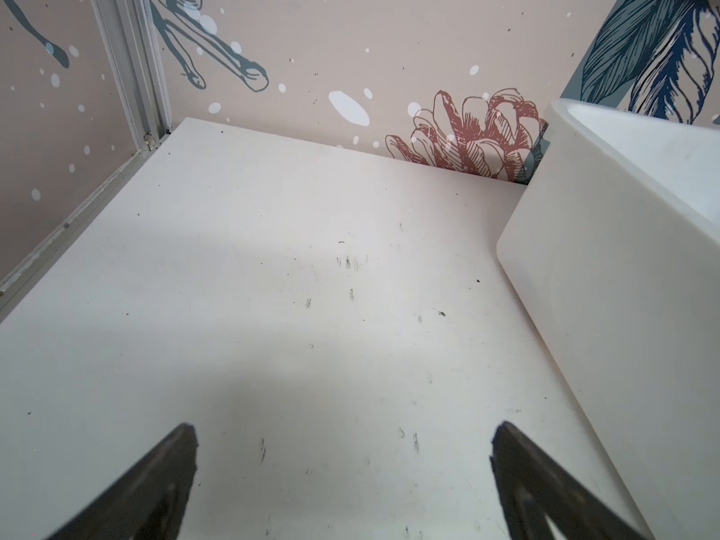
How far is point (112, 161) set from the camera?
0.37 m

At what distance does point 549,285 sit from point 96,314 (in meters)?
0.35

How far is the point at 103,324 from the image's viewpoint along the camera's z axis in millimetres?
206

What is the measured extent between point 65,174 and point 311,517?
1.271 ft

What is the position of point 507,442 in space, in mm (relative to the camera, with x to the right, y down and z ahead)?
(42, 46, 91)

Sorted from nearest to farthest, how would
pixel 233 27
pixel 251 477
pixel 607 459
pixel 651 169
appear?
pixel 251 477
pixel 607 459
pixel 651 169
pixel 233 27

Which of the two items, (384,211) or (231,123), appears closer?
(384,211)

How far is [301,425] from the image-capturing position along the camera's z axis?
0.20 metres

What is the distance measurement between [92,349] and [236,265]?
0.11 meters

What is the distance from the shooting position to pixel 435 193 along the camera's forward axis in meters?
0.42

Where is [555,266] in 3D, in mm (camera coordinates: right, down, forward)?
(156, -3, 253)

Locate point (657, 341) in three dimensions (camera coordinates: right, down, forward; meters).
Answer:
(0.162, 0.036, 0.178)

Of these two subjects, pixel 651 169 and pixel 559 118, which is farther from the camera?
pixel 651 169

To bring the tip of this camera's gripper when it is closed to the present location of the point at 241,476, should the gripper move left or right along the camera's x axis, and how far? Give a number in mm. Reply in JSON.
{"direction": "left", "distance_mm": 61}

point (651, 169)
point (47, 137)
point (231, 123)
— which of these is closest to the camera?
point (47, 137)

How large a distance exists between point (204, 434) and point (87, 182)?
13.04 inches

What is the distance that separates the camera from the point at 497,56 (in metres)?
0.39

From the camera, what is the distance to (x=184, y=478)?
0.286ft

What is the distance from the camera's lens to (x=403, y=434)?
0.681 feet

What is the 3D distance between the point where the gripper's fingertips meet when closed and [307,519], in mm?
109

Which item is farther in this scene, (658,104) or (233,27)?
(658,104)

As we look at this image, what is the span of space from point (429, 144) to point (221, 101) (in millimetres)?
305

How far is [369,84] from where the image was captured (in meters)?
0.40

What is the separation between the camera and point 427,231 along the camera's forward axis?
1.169ft

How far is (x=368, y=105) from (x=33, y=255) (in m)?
0.41

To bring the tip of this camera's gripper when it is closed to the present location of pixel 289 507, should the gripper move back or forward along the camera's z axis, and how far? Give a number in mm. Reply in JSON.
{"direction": "forward", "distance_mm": 73}

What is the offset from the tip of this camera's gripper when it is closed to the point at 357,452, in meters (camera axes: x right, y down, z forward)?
(0.004, 0.058, 0.099)
